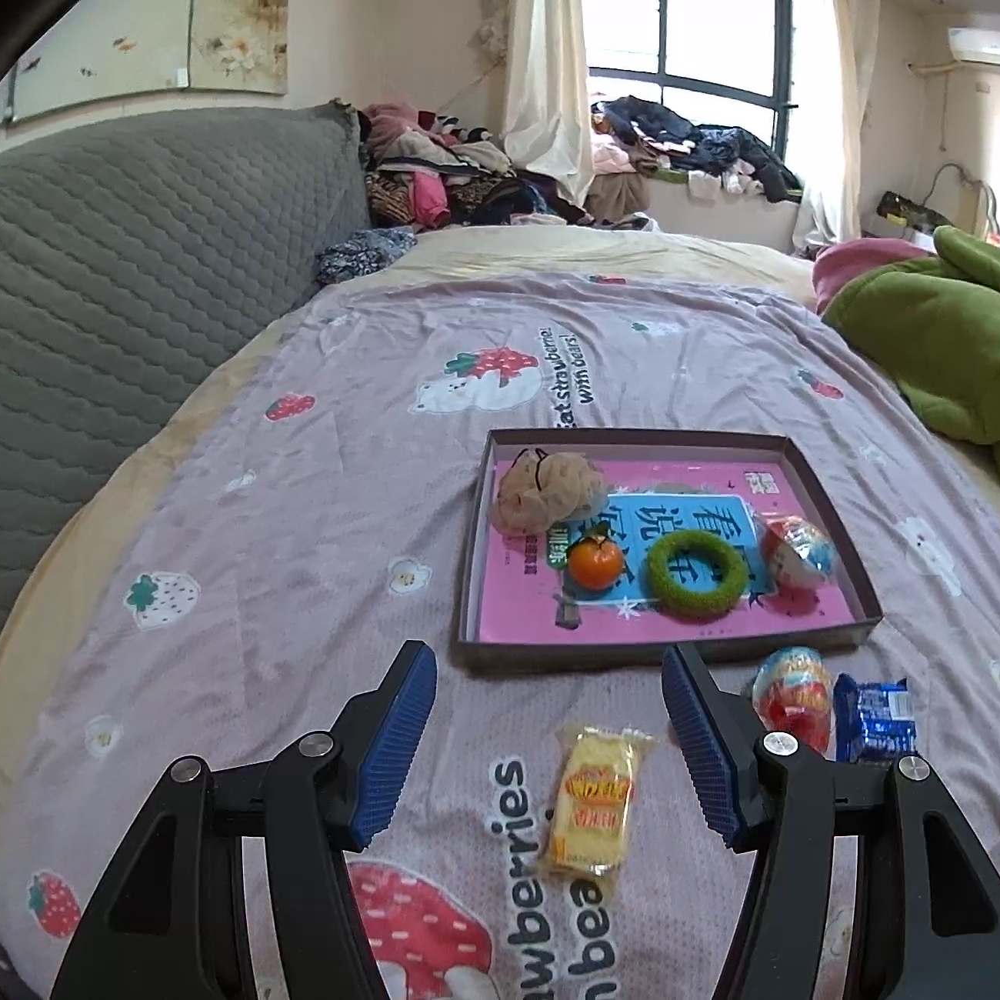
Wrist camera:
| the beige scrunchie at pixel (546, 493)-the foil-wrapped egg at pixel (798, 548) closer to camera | the foil-wrapped egg |
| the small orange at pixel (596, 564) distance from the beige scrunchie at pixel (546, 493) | 7 cm |
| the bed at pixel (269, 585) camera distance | 33 cm |
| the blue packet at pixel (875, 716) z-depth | 23 cm |
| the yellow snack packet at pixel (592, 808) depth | 21 cm |
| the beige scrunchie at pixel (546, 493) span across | 9 cm |
